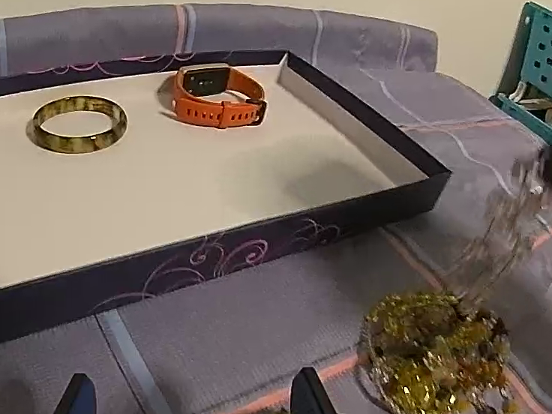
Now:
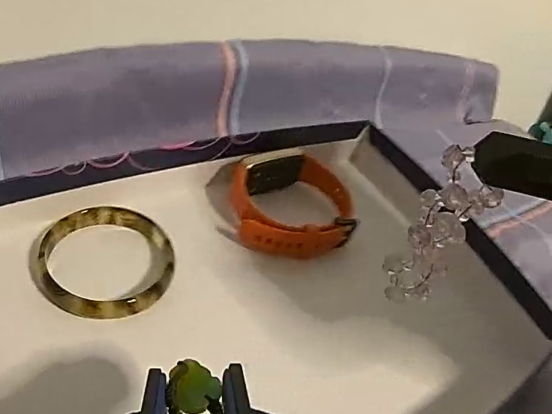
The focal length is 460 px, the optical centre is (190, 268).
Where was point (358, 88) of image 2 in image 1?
[297, 41]
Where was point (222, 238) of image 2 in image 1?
[164, 118]
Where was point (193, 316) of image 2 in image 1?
[137, 158]
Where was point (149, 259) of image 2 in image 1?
[110, 125]
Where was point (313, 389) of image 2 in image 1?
[222, 194]
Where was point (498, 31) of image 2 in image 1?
[433, 0]
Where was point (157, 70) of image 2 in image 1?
[126, 23]
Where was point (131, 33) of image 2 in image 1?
out of view
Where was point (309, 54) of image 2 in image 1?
[248, 14]
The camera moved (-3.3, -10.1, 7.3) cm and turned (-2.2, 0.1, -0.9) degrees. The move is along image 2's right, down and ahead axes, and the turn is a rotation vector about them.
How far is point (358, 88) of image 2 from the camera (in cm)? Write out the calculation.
In image 1: (297, 41)
Lens distortion: too large to triangulate
Depth ≈ 36.7 cm
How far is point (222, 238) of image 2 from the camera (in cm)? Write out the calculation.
In image 1: (164, 118)
Lens distortion: too large to triangulate
Depth ≈ 22.9 cm
